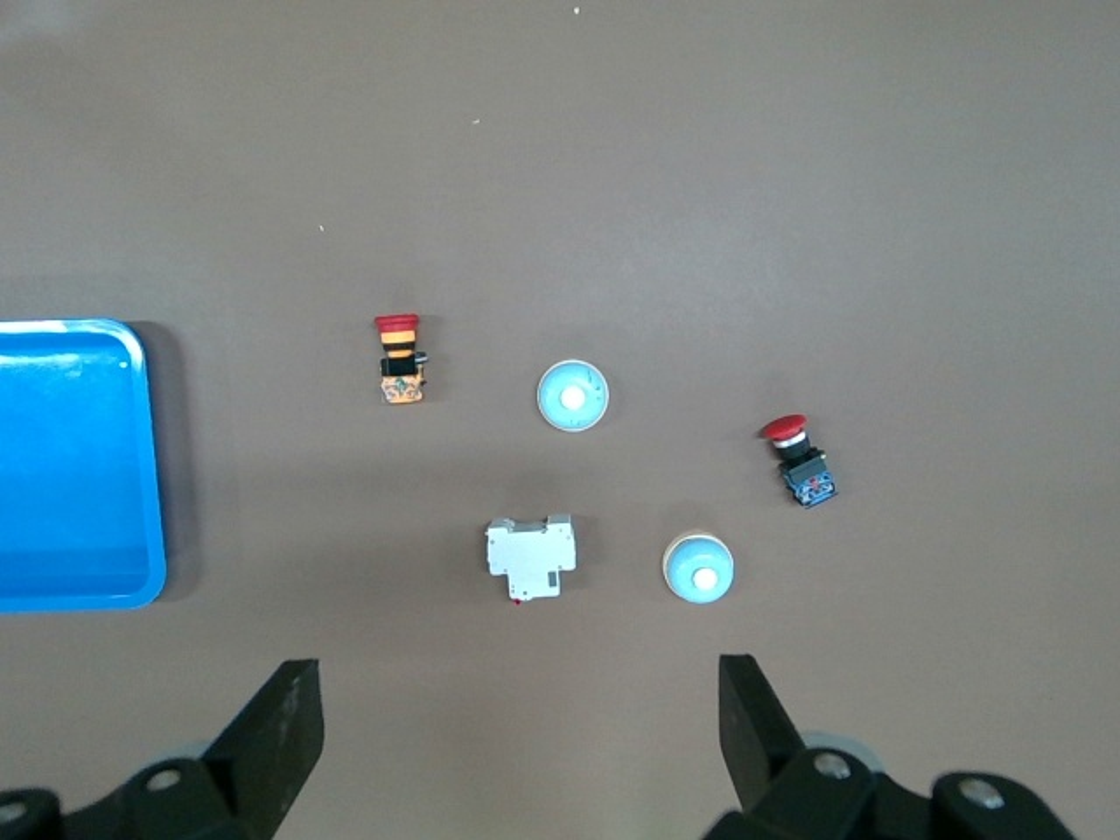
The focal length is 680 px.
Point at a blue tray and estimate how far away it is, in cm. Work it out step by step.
Pixel: (79, 494)
Endpoints: (83, 321), (83, 608)
Apparent size = 608 - 321 = 287 px
Actual size ≈ 26.4 cm
Distance from the camera = focal length * actual size / apparent size = 680 * 26.4 / 287 = 62.6 cm
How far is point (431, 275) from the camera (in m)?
0.606
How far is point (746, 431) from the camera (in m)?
0.616
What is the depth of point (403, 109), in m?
0.589
